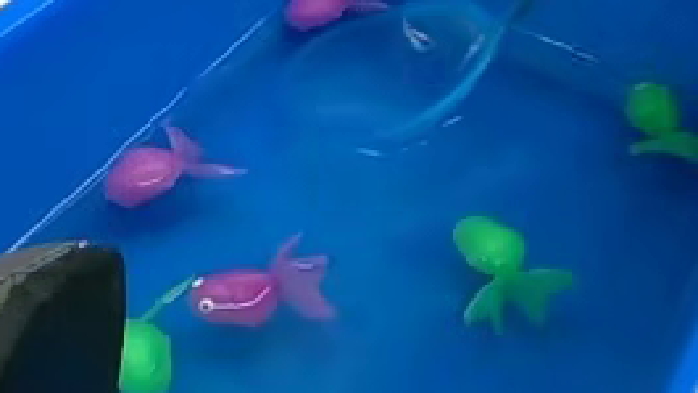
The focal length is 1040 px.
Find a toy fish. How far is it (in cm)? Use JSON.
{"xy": [488, 243], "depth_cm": 29.6}
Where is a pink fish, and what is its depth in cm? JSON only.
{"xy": [241, 296], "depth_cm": 27.6}
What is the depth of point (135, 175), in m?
0.288
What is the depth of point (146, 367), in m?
0.252
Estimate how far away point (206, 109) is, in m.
0.319
